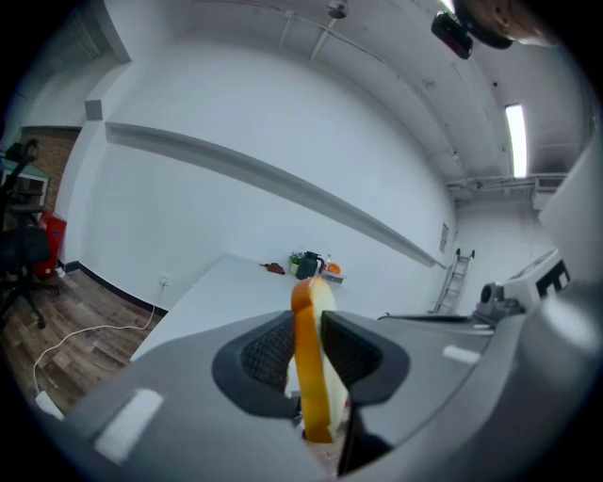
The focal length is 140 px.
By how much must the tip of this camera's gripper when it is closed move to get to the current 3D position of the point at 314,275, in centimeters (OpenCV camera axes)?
(7.5, 19.1, 89.0)

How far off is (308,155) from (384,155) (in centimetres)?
92.9

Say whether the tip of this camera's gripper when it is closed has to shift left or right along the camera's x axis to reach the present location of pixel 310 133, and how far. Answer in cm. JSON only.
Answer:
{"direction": "right", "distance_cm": 5.4}

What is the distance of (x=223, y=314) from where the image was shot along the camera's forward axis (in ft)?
1.095

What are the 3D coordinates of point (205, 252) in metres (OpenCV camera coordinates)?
(-0.719, 0.085, 0.937)

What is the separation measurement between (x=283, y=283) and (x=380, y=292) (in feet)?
4.745

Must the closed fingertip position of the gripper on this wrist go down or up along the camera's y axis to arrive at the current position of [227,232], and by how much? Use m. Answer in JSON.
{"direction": "up", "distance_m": 0.115}

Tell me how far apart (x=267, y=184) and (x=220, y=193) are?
0.352 metres

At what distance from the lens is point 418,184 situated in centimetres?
155.0

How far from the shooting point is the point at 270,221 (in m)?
1.082

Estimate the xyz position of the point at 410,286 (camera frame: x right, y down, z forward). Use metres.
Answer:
(1.729, 0.730, 1.910)

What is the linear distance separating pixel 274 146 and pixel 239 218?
0.587 metres

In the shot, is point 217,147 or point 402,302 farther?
point 402,302

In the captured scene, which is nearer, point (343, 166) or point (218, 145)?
point (218, 145)

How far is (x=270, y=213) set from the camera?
42.33 inches

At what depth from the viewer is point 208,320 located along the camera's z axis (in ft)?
0.937

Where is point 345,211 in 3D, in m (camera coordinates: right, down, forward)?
(0.406, -0.287, 1.307)

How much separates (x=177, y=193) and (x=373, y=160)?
5.682ft

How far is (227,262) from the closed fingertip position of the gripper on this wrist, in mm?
821

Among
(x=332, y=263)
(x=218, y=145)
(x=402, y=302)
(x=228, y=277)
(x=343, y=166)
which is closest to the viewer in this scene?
(x=228, y=277)

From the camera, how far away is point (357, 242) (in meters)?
1.395

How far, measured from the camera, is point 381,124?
4.047 ft

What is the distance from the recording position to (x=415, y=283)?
6.442 feet

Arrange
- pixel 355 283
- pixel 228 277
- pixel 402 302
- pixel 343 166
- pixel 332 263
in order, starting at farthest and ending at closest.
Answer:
pixel 402 302 > pixel 355 283 > pixel 332 263 > pixel 343 166 > pixel 228 277

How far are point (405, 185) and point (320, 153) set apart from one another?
1.171 m

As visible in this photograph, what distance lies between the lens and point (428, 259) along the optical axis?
81.07 inches
